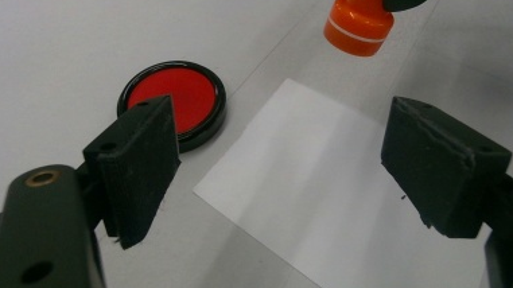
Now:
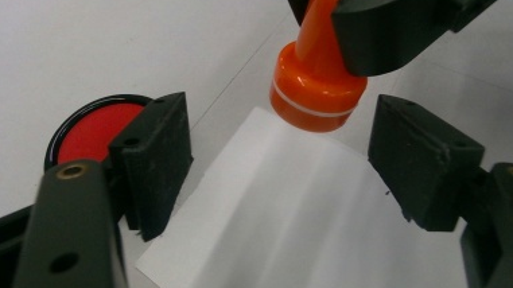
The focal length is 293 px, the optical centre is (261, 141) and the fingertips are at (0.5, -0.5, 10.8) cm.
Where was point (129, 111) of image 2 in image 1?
[184, 75]
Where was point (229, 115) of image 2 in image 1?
[265, 82]
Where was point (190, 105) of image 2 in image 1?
[230, 75]
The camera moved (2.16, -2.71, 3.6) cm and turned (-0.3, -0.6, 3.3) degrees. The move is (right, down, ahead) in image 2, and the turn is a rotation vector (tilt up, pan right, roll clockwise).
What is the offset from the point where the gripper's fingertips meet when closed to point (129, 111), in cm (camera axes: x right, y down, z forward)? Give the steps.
Same point in image 1: (184, 75)
Lens distortion: small
With the camera's turn undone = (184, 75) rotated by (0.3, 0.6, -3.3) degrees = (183, 78)
Disparity in x = 183 − 129 = 54 px
Pixels from centre = 183 − 261 = -78 px
Depth = (focal length × move right − pixels from centre × move ahead) / disparity = (293 × 2.16 − (-78) × 3.6) / 54 = (632.88 − (-280.8)) / 54 = 913.68 / 54 = 16.9 cm
Right of the camera = (x − centre x) × depth / focal length = (129 − 261) × 16.9 / 293 = -7.6 cm
Down from the camera = (y − centre y) × depth / focal length = (111 − 141) × 16.9 / 293 = -1.7 cm
From the fingertips = (right, down, depth) − fingertips = (-7.6, -1.7, 16.9) − (0.5, -0.5, 10.8) = (-8.1, -1.2, 6.1) cm
Between the fingers? no
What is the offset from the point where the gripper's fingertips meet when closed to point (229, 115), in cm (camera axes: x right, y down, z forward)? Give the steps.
Same point in image 1: (265, 82)
Lens distortion: small
With the camera's turn undone = (265, 82) rotated by (0.3, 0.6, -3.3) degrees = (265, 80)
Disparity in x = 265 − 229 = 36 px
Pixels from centre = 265 − 261 = 4 px
Depth = (focal length × move right − pixels from centre × move ahead) / disparity = (293 × 2.16 − 4 × 3.6) / 36 = (632.88 − 14.4) / 36 = 618.48 / 36 = 17.2 cm
Right of the camera = (x − centre x) × depth / focal length = (229 − 261) × 17.2 / 293 = -1.9 cm
Down from the camera = (y − centre y) × depth / focal length = (115 − 141) × 17.2 / 293 = -1.5 cm
From the fingertips = (right, down, depth) − fingertips = (-1.9, -1.5, 17.2) − (0.5, -0.5, 10.8) = (-2.4, -1.0, 6.4) cm
Between the fingers? no
